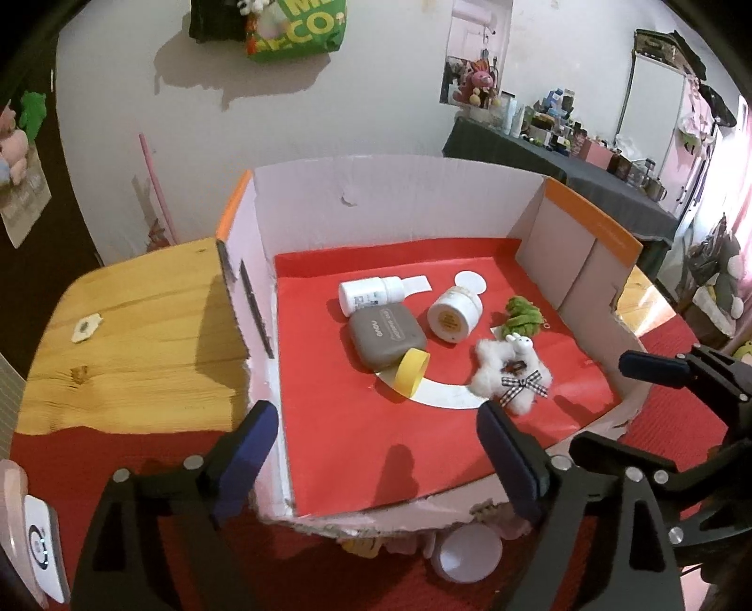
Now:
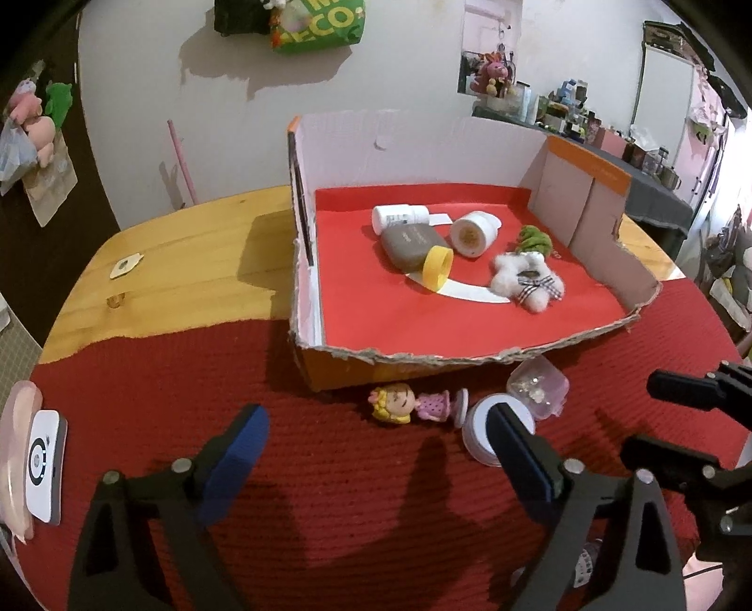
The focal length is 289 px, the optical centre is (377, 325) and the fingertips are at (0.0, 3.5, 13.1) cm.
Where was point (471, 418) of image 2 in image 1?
[439, 552]
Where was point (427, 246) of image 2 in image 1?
[401, 344]
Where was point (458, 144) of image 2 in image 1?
[440, 194]
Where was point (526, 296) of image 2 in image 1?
[508, 400]
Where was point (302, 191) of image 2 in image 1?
[252, 287]
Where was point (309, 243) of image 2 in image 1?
[267, 338]
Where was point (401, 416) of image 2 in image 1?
[368, 555]
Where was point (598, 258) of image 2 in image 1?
[590, 328]
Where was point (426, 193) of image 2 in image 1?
[403, 253]
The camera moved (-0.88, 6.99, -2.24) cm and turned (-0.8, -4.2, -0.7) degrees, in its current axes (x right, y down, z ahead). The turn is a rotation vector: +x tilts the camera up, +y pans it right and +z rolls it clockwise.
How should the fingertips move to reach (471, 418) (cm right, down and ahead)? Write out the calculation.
Same point in image 1: (439, 552)
Lens distortion: too large to triangulate
Depth by eye ≈ 13.8 cm
Right of the camera ≈ 4.9 cm
Down from the camera ≈ 4.7 cm
Offset = (right, down, depth) − fingertips = (4.9, 4.7, 13.8) − (0.0, 3.5, 13.1) = (4.9, 1.2, 0.7) cm
Between the fingers? maybe
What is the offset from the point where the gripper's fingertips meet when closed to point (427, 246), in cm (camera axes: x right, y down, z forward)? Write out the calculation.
Same point in image 1: (401, 344)
Lens distortion: small
Without the rotation = (401, 344) rotated by (0.8, 4.2, 0.7) degrees = (422, 341)
Shift in y = 341 − 246 = 95 px
Pixels from centre = 341 − 325 = 16 px
Depth = (focal length × move down − pixels from centre × move ahead) / shift = (289 × 6.99 − 16 × (-2.24)) / 95 = (2020.11 − (-35.84)) / 95 = 2055.95 / 95 = 21.6 cm
Right of the camera ≈ 3.9 cm
Down from the camera ≈ -6.2 cm
Offset = (right, down, depth) − fingertips = (3.9, -6.2, 21.6) − (0.0, 3.5, 13.1) = (3.9, -9.7, 8.5) cm
Between the fingers? no
